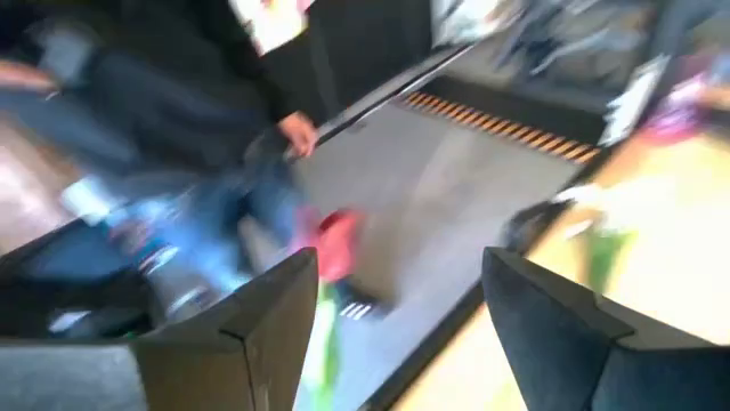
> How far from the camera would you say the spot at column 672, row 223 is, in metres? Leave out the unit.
0.537
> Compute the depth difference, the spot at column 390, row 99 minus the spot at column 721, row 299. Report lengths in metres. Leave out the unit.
2.273
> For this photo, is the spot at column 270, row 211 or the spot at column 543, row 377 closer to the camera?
spot at column 543, row 377
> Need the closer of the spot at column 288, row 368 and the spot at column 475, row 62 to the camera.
spot at column 288, row 368
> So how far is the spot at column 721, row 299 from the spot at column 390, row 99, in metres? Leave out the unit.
2.446
